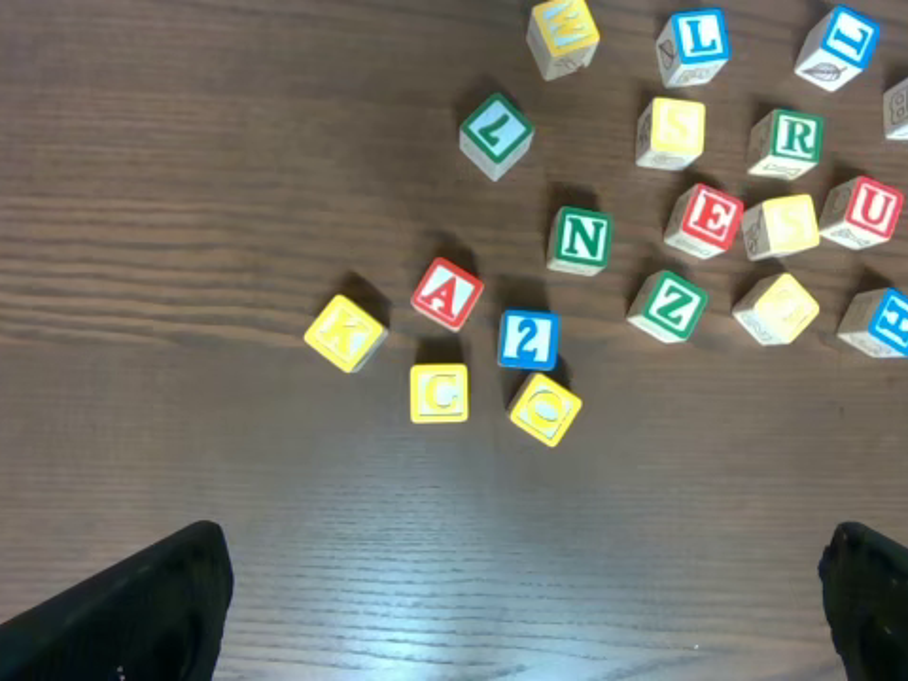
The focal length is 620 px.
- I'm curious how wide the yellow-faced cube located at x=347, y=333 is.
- approximately 33 millimetres
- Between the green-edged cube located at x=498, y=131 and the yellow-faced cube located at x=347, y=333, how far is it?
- approximately 135 millimetres
